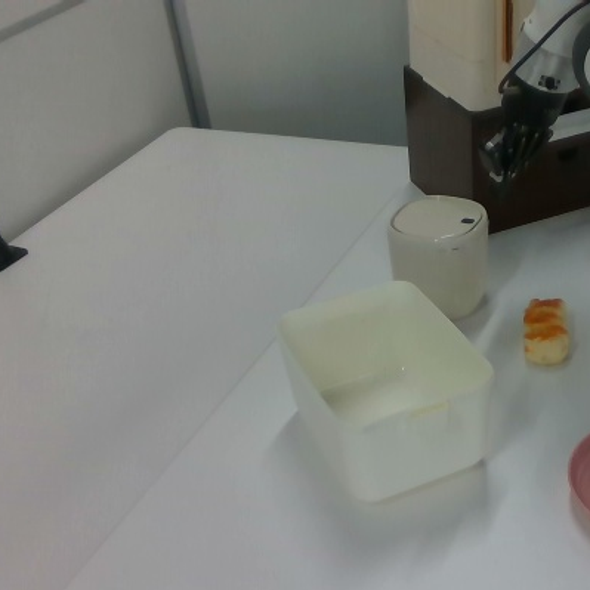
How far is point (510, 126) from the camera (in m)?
1.13
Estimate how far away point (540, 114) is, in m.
1.10
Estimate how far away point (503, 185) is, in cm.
121.3
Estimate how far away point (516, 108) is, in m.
1.11
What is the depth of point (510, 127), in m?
1.13
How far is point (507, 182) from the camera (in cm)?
121.8
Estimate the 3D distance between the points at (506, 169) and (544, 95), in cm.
12.1
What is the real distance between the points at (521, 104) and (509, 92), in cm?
2.4
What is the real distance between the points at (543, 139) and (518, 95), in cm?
11.3
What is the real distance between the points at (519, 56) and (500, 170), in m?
0.15
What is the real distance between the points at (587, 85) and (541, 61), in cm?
11.1
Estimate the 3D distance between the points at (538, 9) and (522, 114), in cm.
12.7
